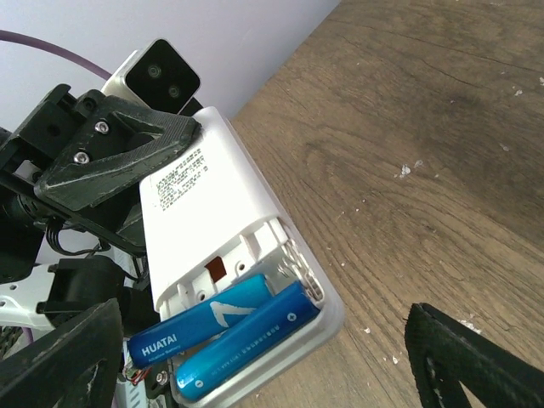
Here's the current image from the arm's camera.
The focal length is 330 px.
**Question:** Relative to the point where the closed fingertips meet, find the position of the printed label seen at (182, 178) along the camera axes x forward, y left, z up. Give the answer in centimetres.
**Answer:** (4.2, 3.8, 4.5)

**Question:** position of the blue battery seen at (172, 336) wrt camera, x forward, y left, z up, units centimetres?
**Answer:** (9.1, 2.7, -3.6)

